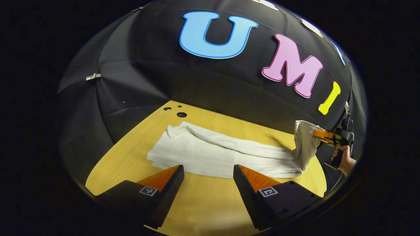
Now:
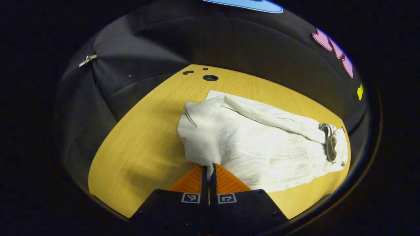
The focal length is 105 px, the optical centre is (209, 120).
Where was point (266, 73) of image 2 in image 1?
[222, 109]
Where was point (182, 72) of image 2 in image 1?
[163, 108]
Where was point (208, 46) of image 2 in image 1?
[183, 89]
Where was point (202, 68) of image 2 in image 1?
[178, 105]
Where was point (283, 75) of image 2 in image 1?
[236, 110]
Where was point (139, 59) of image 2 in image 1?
[133, 91]
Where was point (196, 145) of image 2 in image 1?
[169, 152]
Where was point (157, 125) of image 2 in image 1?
[149, 141]
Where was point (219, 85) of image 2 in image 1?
[186, 120]
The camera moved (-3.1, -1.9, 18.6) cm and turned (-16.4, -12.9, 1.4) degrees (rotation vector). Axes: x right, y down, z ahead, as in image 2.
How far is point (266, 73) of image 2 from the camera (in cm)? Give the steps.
In image 1: (222, 109)
Lens distortion: too large to triangulate
Depth ≈ 35.0 cm
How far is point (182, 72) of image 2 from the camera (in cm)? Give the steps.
In image 1: (163, 108)
Lens distortion: too large to triangulate
Depth ≈ 36.7 cm
